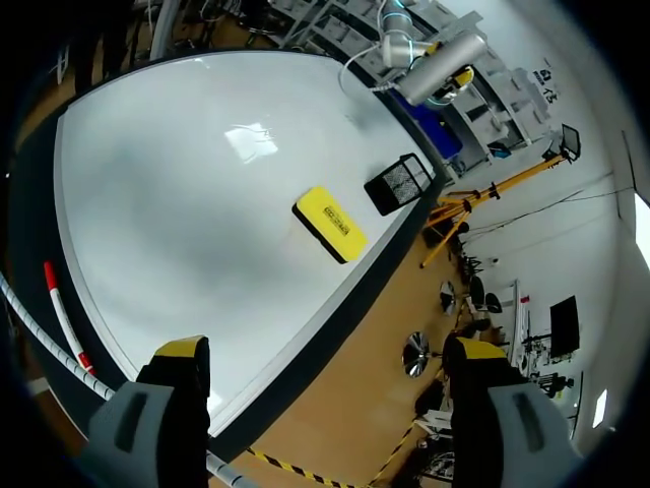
- Which is the closer of the two, point (384, 316) or the eraser seen at (330, 224)?
= eraser seen at (330, 224)
- What's the distance to point (263, 139) from the camera position, in inches?
= 11.5
- Please tell me the depth of point (331, 417) as seen from the camera. Give it in inches.
= 37.2
- Distance of point (352, 125) relative to the eraser seen at (330, 224), in inches?
= 12.3
- Depth of point (174, 261) from the viewer, in inches?
= 7.2
- Give me the depth of point (441, 224). Give it in inches.
= 75.9
